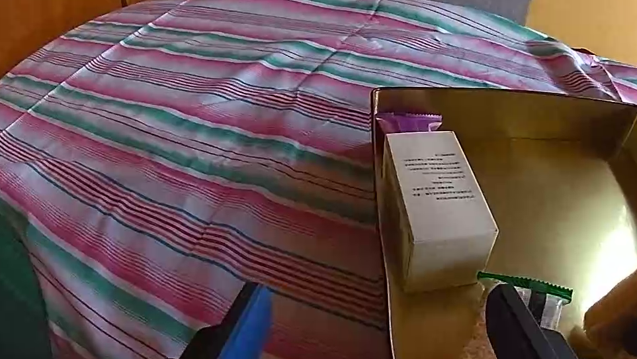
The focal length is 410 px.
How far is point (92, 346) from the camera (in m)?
0.199
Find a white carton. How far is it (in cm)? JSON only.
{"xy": [447, 230], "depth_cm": 22.0}
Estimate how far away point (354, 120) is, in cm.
37.8
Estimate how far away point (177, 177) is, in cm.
30.9
